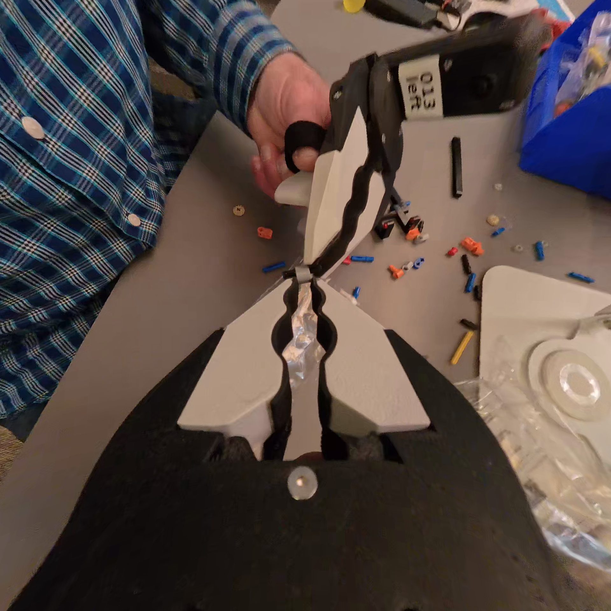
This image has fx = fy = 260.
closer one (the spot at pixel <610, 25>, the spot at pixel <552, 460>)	the spot at pixel <552, 460>
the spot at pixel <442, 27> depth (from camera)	0.471 m
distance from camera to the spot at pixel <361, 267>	0.273 m
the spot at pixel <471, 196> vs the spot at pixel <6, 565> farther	the spot at pixel <471, 196>
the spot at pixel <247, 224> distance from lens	0.282 m
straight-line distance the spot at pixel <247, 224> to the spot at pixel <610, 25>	0.507 m
